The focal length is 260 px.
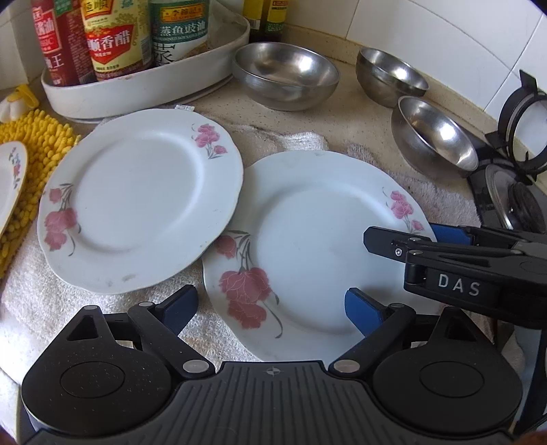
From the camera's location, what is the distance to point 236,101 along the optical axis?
0.849 ft

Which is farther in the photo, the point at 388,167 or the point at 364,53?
the point at 364,53

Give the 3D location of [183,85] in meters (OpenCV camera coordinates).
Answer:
(-0.092, -0.148, 0.218)

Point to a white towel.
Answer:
(57,301)

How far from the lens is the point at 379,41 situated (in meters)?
0.33

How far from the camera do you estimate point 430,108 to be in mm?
244

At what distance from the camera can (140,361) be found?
58mm

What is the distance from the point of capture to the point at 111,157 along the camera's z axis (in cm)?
18.5

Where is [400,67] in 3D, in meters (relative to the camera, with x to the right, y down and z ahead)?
(0.196, -0.252, 0.299)

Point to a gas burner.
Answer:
(520, 137)

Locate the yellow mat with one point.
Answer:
[38, 144]

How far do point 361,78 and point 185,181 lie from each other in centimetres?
27.4

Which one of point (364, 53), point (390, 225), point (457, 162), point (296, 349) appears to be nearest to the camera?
point (296, 349)

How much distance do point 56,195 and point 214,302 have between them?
0.16m

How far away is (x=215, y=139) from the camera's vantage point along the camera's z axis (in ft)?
0.65

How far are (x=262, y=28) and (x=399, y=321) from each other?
15.77 inches

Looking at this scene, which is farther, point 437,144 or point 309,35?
point 309,35

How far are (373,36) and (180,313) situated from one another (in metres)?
0.48

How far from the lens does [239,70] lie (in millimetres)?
205

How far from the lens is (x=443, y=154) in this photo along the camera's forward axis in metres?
0.24
